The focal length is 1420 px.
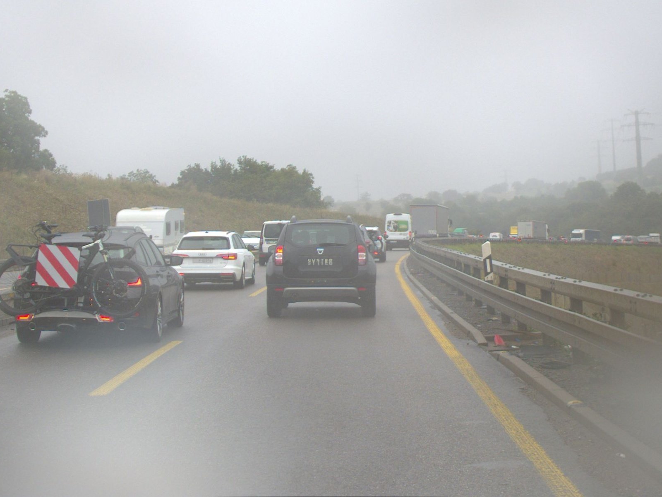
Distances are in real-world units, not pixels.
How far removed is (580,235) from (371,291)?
371 centimetres

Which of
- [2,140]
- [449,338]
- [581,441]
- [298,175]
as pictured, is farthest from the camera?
[298,175]

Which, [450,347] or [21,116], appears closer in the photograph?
[21,116]

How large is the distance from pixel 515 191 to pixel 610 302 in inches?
296

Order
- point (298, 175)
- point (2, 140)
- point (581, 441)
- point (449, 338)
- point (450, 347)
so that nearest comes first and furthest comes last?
point (581, 441) → point (2, 140) → point (450, 347) → point (449, 338) → point (298, 175)

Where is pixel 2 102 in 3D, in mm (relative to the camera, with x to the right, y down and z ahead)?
(-3774, -1671, 16270)

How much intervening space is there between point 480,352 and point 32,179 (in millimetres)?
5910

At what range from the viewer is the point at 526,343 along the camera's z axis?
18.2 metres

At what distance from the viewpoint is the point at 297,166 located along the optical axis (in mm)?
22421

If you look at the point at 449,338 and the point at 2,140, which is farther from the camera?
the point at 449,338

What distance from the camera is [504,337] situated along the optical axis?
65.8 feet

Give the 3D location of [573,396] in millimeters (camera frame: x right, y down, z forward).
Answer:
(2062, 1248, 12082)

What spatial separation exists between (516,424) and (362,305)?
38.5ft

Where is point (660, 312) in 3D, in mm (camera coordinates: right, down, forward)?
(2473, 476, 10653)

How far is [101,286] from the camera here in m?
16.7

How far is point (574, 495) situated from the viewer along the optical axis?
26.6ft

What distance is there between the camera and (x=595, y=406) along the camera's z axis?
37.3 feet

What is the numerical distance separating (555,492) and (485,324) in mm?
12507

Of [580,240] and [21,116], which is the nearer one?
[21,116]

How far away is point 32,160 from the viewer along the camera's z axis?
1634 centimetres

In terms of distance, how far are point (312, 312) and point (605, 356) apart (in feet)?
36.5

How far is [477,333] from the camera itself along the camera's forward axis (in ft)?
65.1

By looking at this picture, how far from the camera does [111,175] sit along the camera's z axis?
54.1 feet
